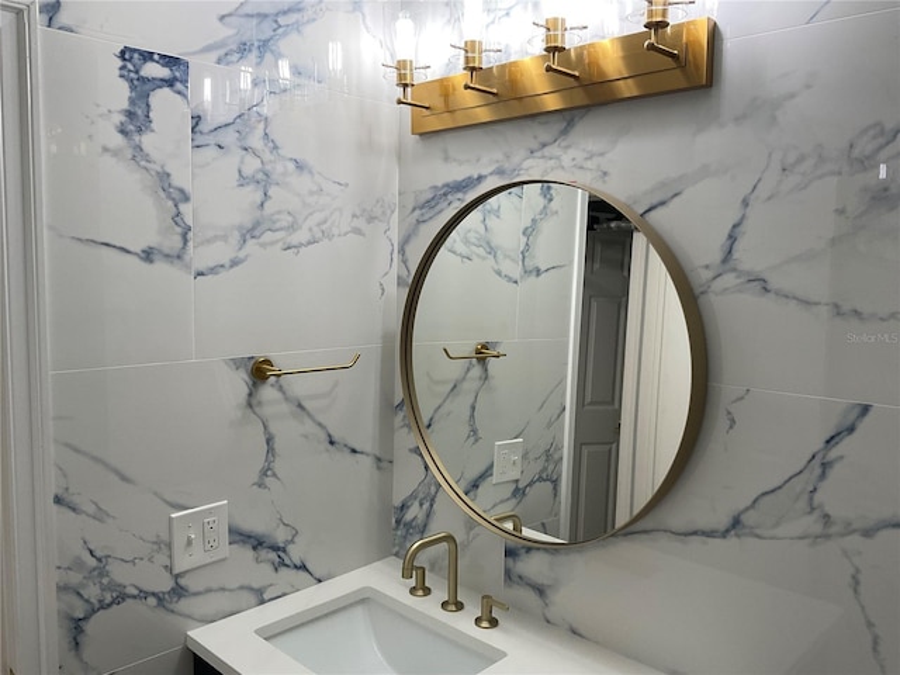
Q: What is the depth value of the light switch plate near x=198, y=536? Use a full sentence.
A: The depth at the light switch plate near x=198, y=536 is 1.93m.
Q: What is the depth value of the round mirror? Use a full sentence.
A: The depth at the round mirror is 1.93m.
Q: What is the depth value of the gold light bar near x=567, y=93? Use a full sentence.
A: The depth at the gold light bar near x=567, y=93 is 1.86m.
